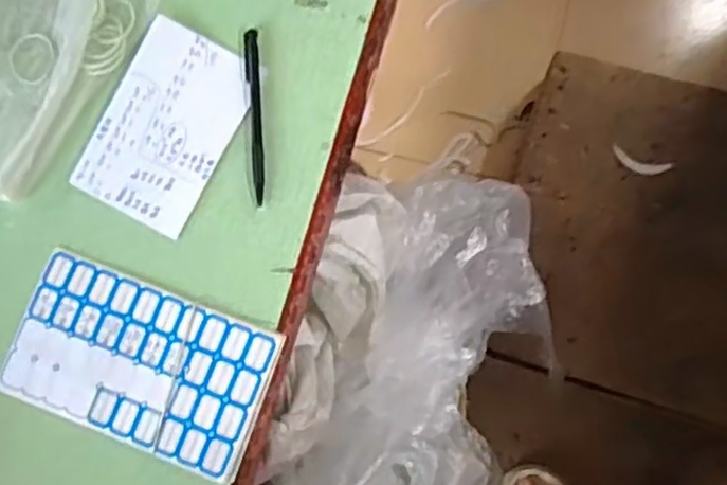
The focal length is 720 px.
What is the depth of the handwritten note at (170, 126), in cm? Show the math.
Opposite edges: (214, 41), (120, 213)
True size ~ 15.8 cm
Size in the image = sqrt((214 - 120)**2 + (213 - 41)**2) = 196 px
Depth = focal length * true size / size in the image = 720 * 15.8 / 196 = 58.0 cm
